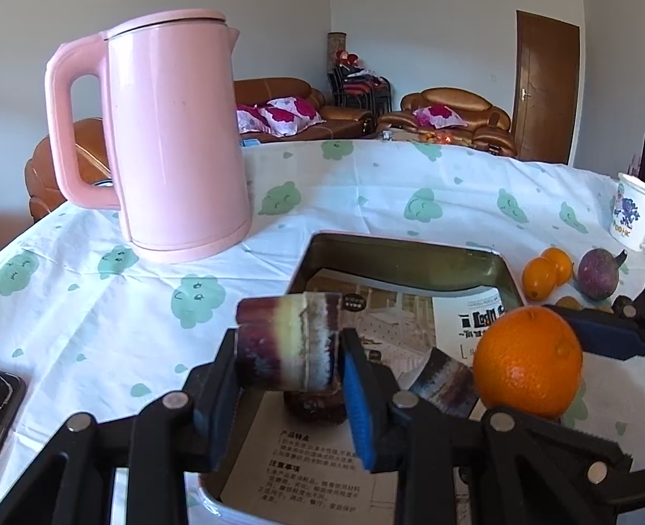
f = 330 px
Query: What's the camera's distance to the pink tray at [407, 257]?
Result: About 0.24 m.
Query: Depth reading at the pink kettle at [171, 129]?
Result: It's roughly 0.24 m from the lens.
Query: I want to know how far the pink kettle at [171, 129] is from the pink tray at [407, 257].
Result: It comes to 0.22 m.
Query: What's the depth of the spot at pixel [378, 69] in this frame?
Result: 3.88 m or so.
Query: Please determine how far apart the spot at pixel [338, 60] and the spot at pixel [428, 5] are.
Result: I get 1.49 m.
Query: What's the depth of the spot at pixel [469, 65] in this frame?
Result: 3.32 m, roughly.
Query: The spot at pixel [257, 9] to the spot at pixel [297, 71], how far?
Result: Approximately 0.98 m.
